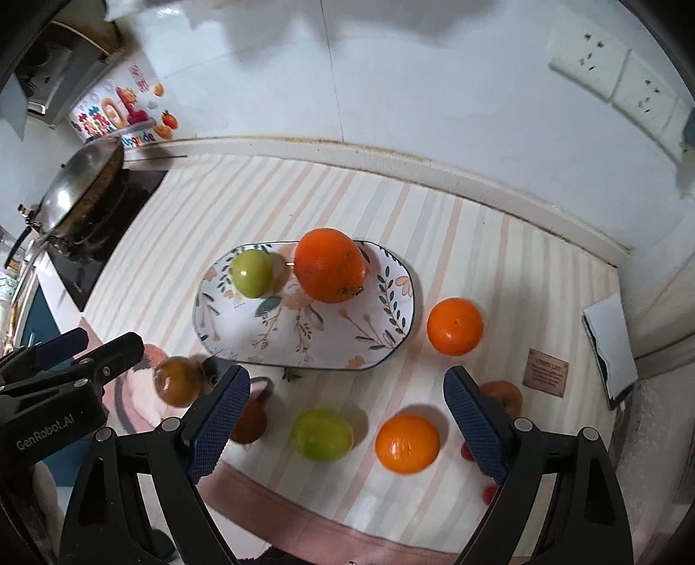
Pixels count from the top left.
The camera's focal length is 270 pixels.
The real-world distance between the spot at x=391, y=438 and the spot at x=332, y=80 is approximately 0.434 meters.
Of the spot at x=391, y=438 and the spot at x=350, y=287, the shallower in depth is the spot at x=391, y=438.
Seen from the camera, the spot at x=332, y=80 lies at a depth of 0.280 meters.
The distance between the lens and the spot at x=481, y=269 is 0.324 meters.
